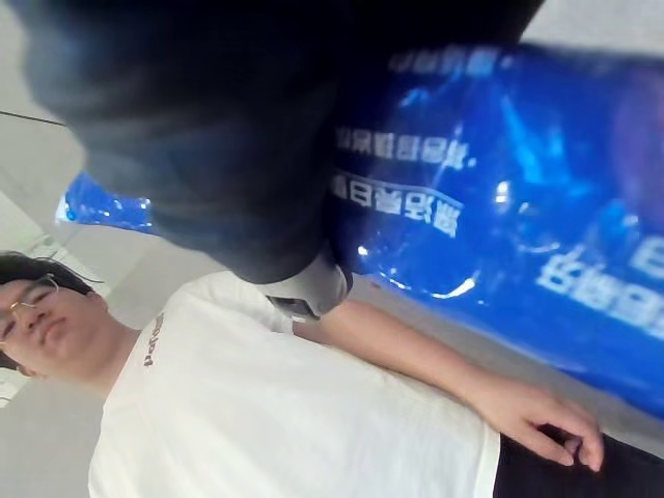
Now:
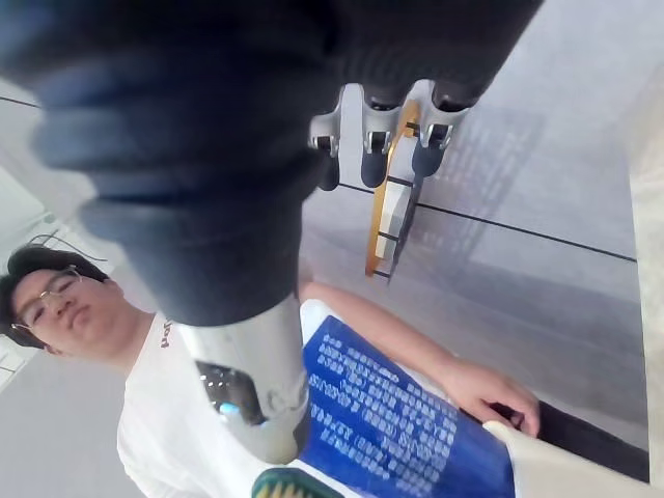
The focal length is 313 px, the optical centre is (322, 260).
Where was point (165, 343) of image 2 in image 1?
[149, 361]
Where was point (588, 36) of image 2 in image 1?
out of view
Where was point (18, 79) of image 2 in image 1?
on the gripper
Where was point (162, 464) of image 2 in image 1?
out of view
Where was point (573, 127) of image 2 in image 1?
hidden
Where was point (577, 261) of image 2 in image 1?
hidden
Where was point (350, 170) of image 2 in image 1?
hidden
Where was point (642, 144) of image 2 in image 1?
out of view
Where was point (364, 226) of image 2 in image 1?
hidden
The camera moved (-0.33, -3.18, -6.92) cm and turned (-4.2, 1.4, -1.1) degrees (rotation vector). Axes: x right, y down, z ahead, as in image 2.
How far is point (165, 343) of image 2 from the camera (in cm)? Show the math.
Match in image 1: (149, 361)
Lens distortion: small
With the camera's turn undone = (149, 361) rotated by (4.2, -1.4, 1.1) degrees = (141, 334)
Shift in x = 141 - 165 = -24 px
Pixels from centre = 141 - 322 = -181 px
Depth = (focal length * move right - pixels from centre * move ahead) / shift = (313 * (-0.33) - (-181) * (-6.92)) / (-24) = (-103.29 - 1252.52) / (-24) = -1355.81 / (-24) = 56.5 cm
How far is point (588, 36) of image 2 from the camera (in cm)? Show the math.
Match in image 1: out of view, so can't triangulate
Depth ≈ 26.8 cm
